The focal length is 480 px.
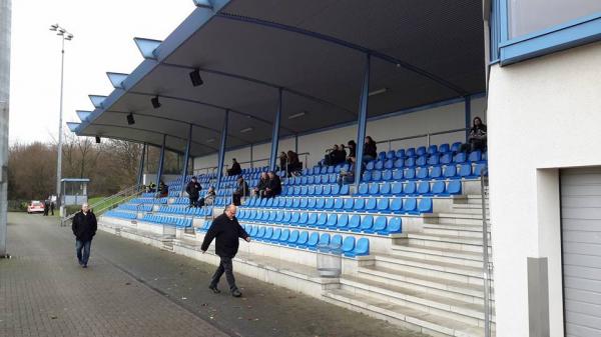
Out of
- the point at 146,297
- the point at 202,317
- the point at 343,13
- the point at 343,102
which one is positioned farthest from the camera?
the point at 343,102

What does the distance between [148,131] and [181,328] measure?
25.3 meters

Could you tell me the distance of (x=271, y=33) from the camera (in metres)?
12.6

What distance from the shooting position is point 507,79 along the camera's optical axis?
455cm

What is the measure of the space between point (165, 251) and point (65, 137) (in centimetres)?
5562

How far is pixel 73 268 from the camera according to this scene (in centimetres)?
1258

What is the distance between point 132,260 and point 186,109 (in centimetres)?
1045

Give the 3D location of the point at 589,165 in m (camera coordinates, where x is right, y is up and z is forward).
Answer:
(2.40, 0.02, 3.95)

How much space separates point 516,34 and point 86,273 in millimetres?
10973

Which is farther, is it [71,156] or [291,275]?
[71,156]

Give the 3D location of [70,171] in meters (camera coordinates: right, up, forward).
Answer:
(-30.05, -0.39, 62.16)

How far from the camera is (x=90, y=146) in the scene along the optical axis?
64750mm

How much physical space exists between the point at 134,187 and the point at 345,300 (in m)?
31.7

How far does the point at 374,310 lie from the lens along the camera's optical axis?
7.09 meters

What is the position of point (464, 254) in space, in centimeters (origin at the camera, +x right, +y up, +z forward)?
(266, -140, 773)

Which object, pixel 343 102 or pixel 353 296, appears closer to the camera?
pixel 353 296

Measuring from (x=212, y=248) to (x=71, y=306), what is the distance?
19.3 feet

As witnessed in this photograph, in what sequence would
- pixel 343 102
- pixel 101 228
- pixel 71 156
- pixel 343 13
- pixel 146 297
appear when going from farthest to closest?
pixel 71 156 > pixel 101 228 > pixel 343 102 > pixel 343 13 > pixel 146 297

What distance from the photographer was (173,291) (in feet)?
30.9

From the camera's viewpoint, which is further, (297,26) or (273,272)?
(297,26)

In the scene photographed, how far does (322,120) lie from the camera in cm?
2155

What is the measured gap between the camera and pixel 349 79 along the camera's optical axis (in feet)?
52.0

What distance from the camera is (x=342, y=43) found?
42.7ft
